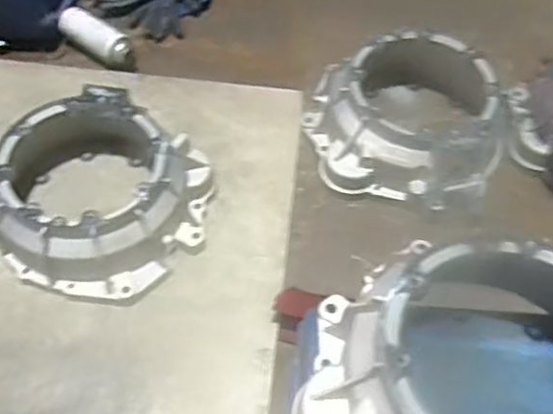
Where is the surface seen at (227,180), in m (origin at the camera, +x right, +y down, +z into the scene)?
(-0.080, -0.042, 1.066)

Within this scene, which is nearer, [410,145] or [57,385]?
[57,385]

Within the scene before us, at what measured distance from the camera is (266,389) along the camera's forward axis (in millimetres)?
874

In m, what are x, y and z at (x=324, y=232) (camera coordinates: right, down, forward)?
(0.076, 0.042, 1.020)

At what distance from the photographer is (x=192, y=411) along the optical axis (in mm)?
856

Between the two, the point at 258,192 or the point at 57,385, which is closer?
the point at 57,385

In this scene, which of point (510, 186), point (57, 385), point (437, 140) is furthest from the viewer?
point (510, 186)

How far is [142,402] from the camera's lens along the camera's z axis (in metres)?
0.856

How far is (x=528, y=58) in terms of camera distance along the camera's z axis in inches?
54.24

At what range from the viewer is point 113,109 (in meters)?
0.994

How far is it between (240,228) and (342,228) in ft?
0.525

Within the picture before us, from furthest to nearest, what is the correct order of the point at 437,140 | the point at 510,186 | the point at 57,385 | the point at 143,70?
the point at 143,70
the point at 510,186
the point at 437,140
the point at 57,385

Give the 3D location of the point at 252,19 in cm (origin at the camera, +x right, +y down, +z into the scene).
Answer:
(-4.7, -35.9, 129.0)

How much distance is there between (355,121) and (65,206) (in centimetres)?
46.7

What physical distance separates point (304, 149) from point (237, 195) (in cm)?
14.8

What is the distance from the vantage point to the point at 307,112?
1114mm

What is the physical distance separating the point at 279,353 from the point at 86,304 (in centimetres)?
28.9

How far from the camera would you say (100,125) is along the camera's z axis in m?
1.030

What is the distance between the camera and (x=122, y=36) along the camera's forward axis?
1.197 m

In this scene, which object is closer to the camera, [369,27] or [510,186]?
[510,186]

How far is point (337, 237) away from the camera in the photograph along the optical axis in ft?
3.327

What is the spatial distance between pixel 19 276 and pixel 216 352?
0.312m

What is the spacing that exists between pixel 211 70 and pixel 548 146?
1.988 ft
